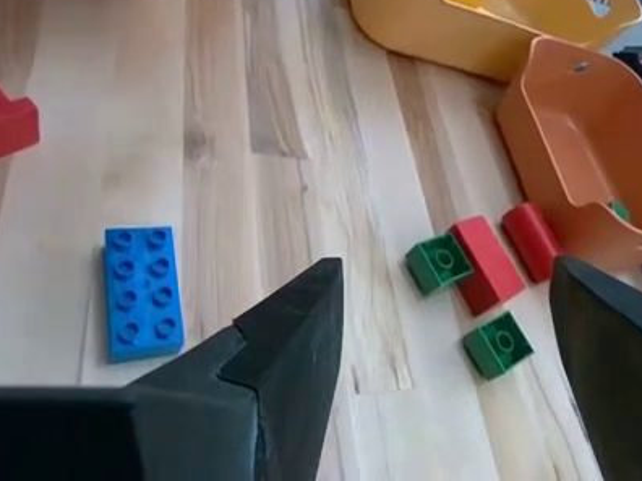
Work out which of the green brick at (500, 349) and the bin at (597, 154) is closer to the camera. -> The green brick, by the look of it.
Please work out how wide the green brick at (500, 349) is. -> 3.7 cm wide.
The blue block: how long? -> Best guess, 6.5 cm.
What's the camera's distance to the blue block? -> Looks like 25.4 cm.
